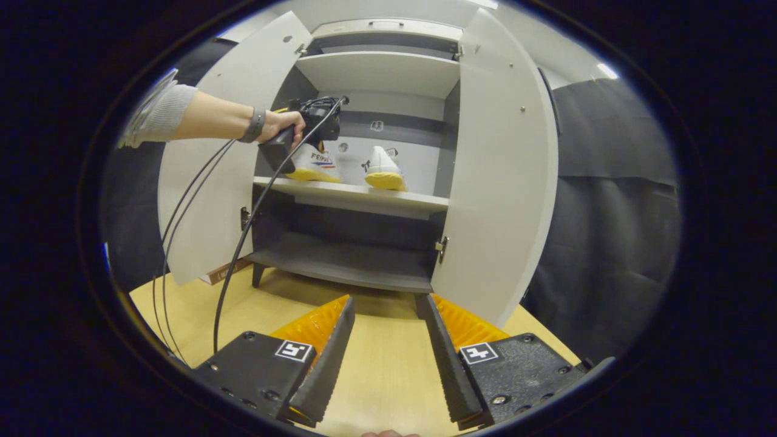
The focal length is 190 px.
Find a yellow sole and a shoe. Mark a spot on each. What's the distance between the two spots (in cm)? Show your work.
Yellow sole: at (386, 181), depth ≈ 33.4 cm
Shoe: at (314, 162), depth ≈ 34.1 cm
Offset in the image plane ≈ 15.0 cm
Depth offset = 34.1 − 33.4 = 0.7 cm
Distance = √(offset in the image plane² + depth offset²) = √(15.0² + 0.7²) = 15.0 cm
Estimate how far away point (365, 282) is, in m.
0.368
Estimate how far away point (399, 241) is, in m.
0.635
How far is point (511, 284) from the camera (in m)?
0.148
